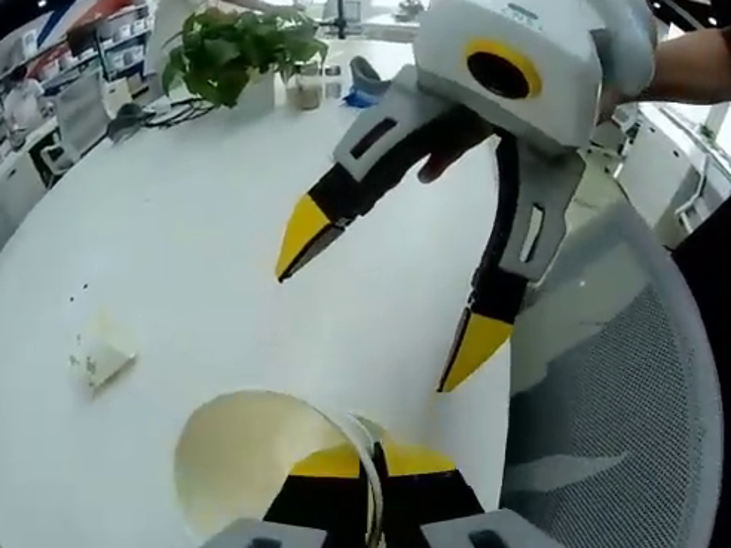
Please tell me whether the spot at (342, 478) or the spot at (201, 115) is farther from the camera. Looks like the spot at (201, 115).
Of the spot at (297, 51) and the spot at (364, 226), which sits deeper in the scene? That's the spot at (297, 51).
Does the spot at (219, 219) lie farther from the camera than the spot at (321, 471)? yes
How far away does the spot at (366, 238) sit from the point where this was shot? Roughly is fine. It's roughly 411 millimetres from the lens.
